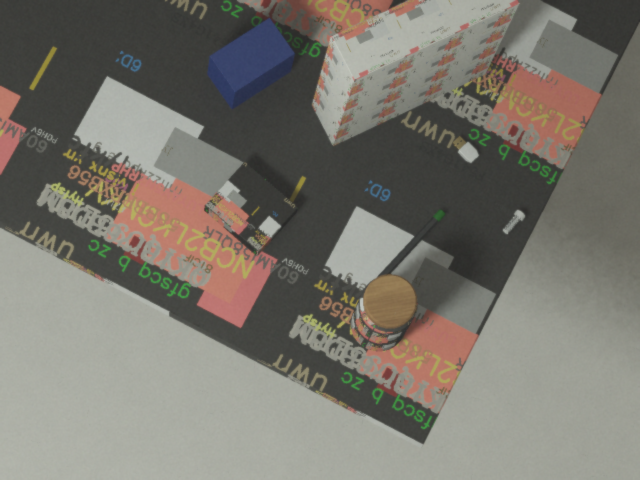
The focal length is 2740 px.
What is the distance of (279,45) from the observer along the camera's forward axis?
10.312 ft

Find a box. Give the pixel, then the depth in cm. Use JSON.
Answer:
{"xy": [250, 208], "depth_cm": 314.7}

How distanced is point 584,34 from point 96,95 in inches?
22.92

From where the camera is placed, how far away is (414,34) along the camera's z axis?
2.948 m

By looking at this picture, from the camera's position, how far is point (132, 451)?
386.9 centimetres

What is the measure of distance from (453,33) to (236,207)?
35.9cm

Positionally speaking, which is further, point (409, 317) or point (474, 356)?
point (474, 356)

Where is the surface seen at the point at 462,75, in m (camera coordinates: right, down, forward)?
(0.165, -0.190, 3.176)

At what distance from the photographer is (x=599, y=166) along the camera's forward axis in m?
4.015

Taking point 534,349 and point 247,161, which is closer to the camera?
point 247,161

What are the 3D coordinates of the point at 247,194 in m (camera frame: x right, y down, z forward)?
(-0.083, -0.052, 3.150)

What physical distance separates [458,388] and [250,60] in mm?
934

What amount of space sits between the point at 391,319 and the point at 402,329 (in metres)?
0.029

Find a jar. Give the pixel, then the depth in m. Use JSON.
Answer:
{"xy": [384, 312], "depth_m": 3.014}

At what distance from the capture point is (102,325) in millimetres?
3905

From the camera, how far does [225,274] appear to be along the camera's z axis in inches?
124.26

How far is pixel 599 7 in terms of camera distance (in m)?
3.263

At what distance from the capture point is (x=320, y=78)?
3094 mm
